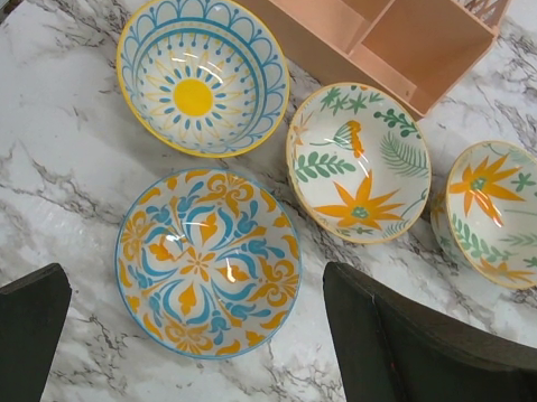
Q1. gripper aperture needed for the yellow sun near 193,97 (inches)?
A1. ~1.2 in

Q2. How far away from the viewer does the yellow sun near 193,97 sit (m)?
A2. ~0.343 m

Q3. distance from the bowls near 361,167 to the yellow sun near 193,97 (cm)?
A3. ~15.2 cm

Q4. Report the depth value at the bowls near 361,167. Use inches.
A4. ~14.6 in

